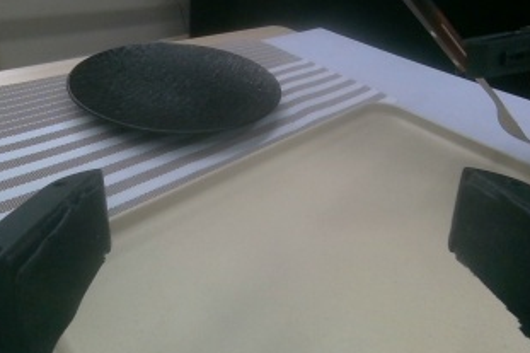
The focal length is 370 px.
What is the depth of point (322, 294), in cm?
21.0
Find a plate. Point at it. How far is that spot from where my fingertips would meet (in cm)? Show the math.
Where the fingertips would meet: pixel (272, 185), depth ≈ 11.4 cm
Plate: pixel (172, 86), depth ≈ 39.5 cm
Ahead = object depth - fingertip depth = 39.5 - 11.4 = 28.1 cm
Right of the fingertips ≈ -8.2 cm
Down from the fingertips ≈ -8.7 cm
Total distance = √(ahead² + right² + down²) = √(28.1² + (-8.2)² + (-8.7)²) = 30.5 cm
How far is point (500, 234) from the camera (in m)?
0.075
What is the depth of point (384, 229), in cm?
25.8
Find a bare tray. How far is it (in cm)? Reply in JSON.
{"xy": [288, 244], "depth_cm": 23.8}
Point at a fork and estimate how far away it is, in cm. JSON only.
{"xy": [442, 33], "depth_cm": 24.1}
